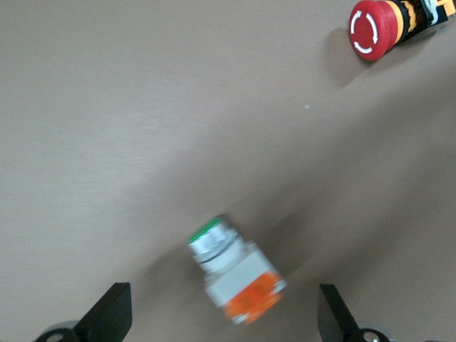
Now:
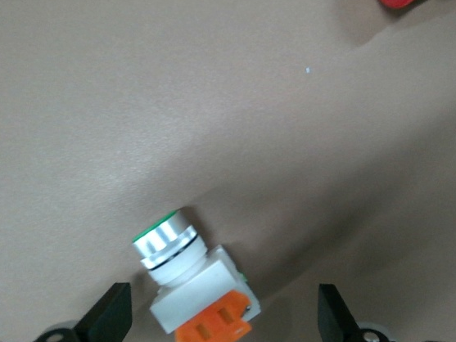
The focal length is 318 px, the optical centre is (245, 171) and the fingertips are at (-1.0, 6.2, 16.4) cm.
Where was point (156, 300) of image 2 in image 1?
[209, 284]
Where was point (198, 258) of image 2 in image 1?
[239, 252]
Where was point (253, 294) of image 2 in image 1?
[279, 273]
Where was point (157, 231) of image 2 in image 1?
[209, 234]
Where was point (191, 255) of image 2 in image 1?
[235, 250]
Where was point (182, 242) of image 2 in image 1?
[227, 241]
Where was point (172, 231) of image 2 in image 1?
[219, 234]
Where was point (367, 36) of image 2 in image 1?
[349, 79]
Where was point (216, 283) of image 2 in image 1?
[253, 268]
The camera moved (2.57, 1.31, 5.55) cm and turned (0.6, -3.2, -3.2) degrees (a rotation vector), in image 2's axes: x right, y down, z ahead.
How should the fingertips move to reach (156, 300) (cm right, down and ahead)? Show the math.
In image 1: (209, 284)
Lens distortion: small
Corrected for the turn = (209, 284) rotated by (-0.6, 3.2, 3.2) degrees = (220, 285)
Parallax in x = 220 - 156 = 64 px
Pixels from centre = 220 - 245 = -25 px
Depth = (focal length * move right - pixels from centre * move ahead) / parallax = (318 * 2.57 - (-25) * 5.55) / 64 = (817.26 - (-138.75)) / 64 = 956.01 / 64 = 14.9 cm
Right of the camera = (x - centre x) * depth / focal length = (156 - 245) * 14.9 / 318 = -4.2 cm
Down from the camera = (y - centre y) * depth / focal length = (300 - 171) * 14.9 / 318 = 6.0 cm
Offset = (right, down, depth) - fingertips = (-4.2, 6.0, 14.9) - (-1.0, 6.2, 16.4) = (-3.2, -0.2, -1.5) cm
Is that point where the fingertips would close? maybe
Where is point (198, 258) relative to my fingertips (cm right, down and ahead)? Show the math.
In image 1: (239, 252)
Lens distortion: small
Corrected for the turn = (239, 252) rotated by (-0.6, 3.2, 3.2) degrees = (252, 256)
Parallax in x = 252 - 198 = 54 px
Pixels from centre = 252 - 245 = 7 px
Depth = (focal length * move right - pixels from centre * move ahead) / parallax = (318 * 2.57 - 7 * 5.55) / 54 = (817.26 - 38.85) / 54 = 778.41 / 54 = 14.4 cm
Right of the camera = (x - centre x) * depth / focal length = (198 - 245) * 14.4 / 318 = -2.1 cm
Down from the camera = (y - centre y) * depth / focal length = (258 - 171) * 14.4 / 318 = 3.9 cm
Offset = (right, down, depth) - fingertips = (-2.1, 3.9, 14.4) - (-1.0, 6.2, 16.4) = (-1.1, -2.3, -2.0) cm
Is that point where the fingertips would close? no
